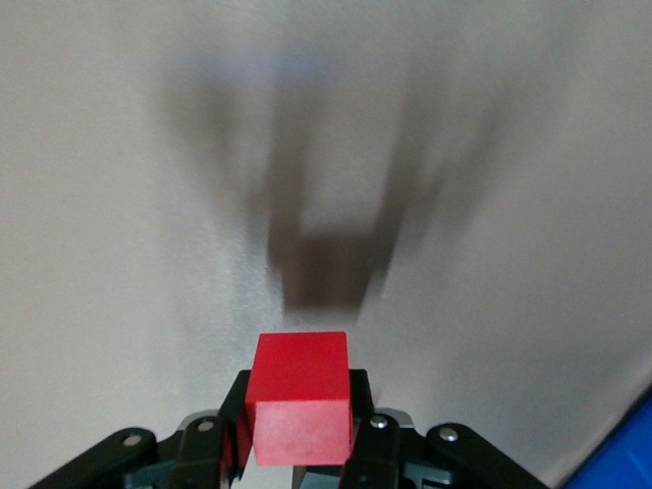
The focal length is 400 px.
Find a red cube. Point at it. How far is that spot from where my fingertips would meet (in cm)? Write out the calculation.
Where the fingertips would meet: pixel (302, 389), depth ≈ 16.4 cm
Red cube: pixel (297, 401), depth ≈ 13.0 cm
Forward = object depth − fingertip depth = 13.0 − 16.4 = -3.4 cm
Right of the fingertips ≈ 0.1 cm
Down from the fingertips ≈ -0.8 cm
Straight-line distance = √(forward² + right² + down²) = √((-3.4)² + 0.1² + (-0.8)²) = 3.5 cm
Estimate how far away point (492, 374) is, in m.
0.214
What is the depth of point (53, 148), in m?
0.152
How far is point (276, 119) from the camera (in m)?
0.146
